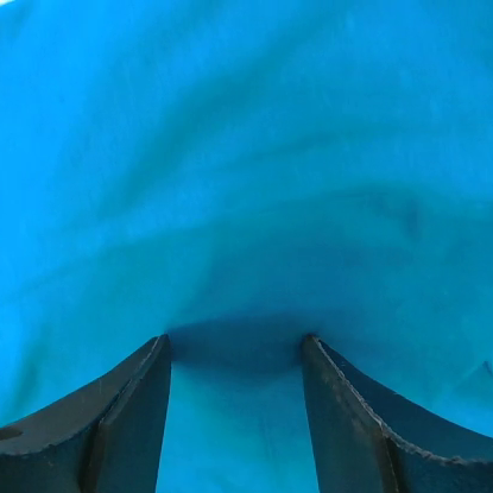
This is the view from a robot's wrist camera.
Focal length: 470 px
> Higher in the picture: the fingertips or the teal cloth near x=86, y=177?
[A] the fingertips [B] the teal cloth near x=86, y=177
B
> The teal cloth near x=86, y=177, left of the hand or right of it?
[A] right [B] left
B
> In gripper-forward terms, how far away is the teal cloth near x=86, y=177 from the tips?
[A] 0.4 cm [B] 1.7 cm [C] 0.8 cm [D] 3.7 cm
D
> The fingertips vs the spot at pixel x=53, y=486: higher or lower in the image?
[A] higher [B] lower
A
